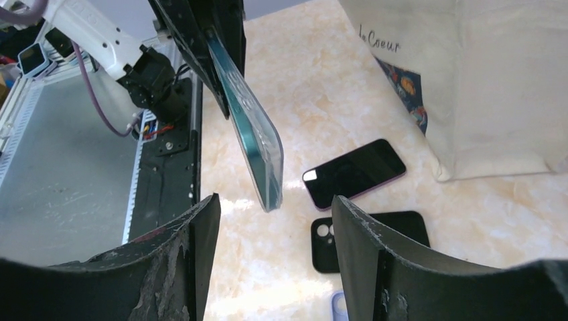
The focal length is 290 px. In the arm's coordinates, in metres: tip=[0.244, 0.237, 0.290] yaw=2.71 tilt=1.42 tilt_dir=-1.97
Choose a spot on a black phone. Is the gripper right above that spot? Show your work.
Black phone: pixel (370, 166)
Where the gripper would land: (325, 283)
Error right in the image ≈ 0.080 m
Error up in the image ≈ 0.161 m
Image right, in the arm's axes = (cos(yaw), sin(yaw)) = (cos(2.71), sin(2.71)) = (-0.908, 0.418)
Image up, in the arm's axes = (-sin(yaw), cos(yaw)) = (-0.418, -0.908)
Move = error right × image right + error up × image up = 0.080 × (-0.908, 0.418) + 0.161 × (-0.418, -0.908) = (-0.140, -0.113) m
New position = tip + move = (0.244, 0.237) + (-0.140, -0.113) = (0.104, 0.124) m
Length of the move = √((-0.140)² + (-0.113)²) = 0.180 m
Lined up (within 0.02 m)? 0.180 ≥ 0.02, so no
